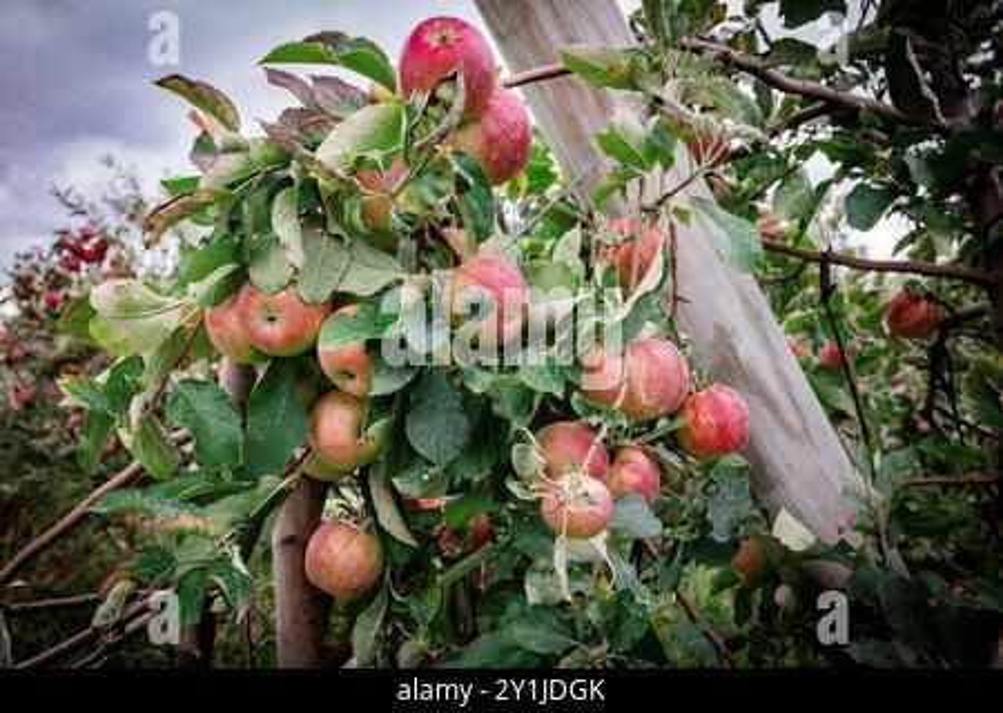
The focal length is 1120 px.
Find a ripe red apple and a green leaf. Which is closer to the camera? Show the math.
Ripe red apple: pixel (638, 379), depth ≈ 81.1 cm
Green leaf: pixel (337, 56), depth ≈ 73.5 cm
Depths: 73.5 < 81.1
Closer to the camera: green leaf
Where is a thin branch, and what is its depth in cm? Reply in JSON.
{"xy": [888, 264], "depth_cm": 113.0}
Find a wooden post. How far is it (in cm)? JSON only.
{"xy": [295, 582], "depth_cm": 96.9}
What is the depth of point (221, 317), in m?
0.785
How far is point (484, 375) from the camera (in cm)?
75.6
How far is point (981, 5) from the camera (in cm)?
117.5
